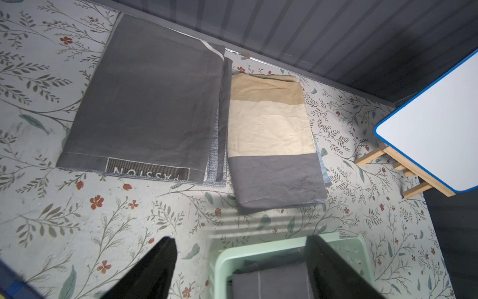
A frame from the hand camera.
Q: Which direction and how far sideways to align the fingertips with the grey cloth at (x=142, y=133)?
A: Roughly 14.9 centimeters left.
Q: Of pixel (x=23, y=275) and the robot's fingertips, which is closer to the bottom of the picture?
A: Pixel (x=23, y=275) is nearer the bottom of the picture than the robot's fingertips.
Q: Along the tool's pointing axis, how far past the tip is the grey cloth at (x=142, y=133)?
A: The grey cloth at (x=142, y=133) is 17.8 centimeters ahead.
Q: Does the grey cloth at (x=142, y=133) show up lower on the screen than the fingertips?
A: No.
